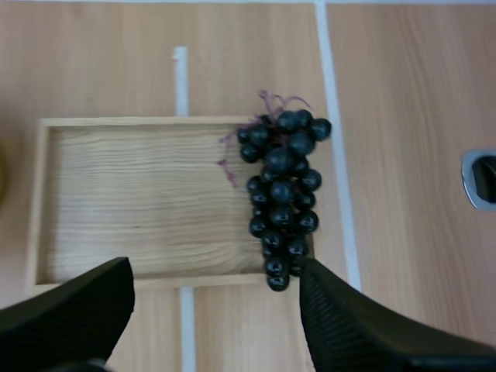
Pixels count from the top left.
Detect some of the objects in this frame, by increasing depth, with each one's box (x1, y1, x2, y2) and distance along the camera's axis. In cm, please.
- black grape bunch: [237, 109, 332, 291]; 24.8 cm
- wooden tray: [27, 117, 265, 292]; 29.2 cm

